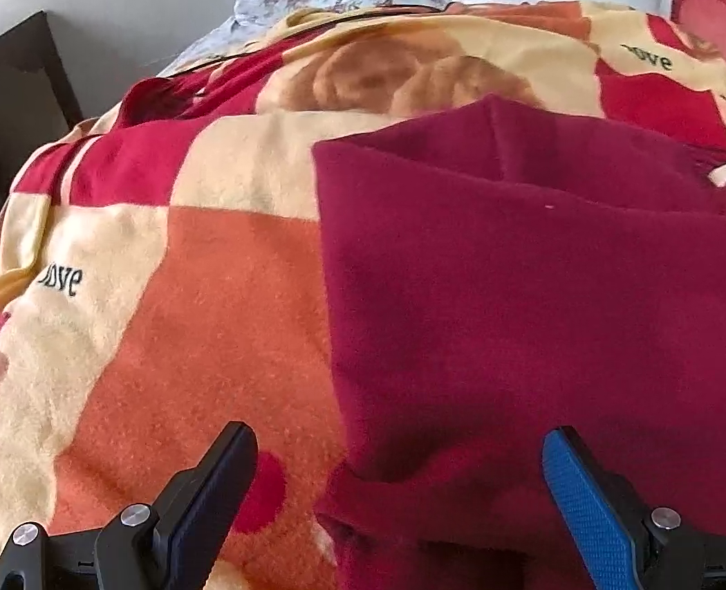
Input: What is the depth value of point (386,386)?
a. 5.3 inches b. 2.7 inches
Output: a
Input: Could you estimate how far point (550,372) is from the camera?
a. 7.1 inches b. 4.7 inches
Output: b
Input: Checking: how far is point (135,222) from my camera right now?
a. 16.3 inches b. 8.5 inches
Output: b
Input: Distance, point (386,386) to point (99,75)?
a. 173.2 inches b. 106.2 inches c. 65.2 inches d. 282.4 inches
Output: c
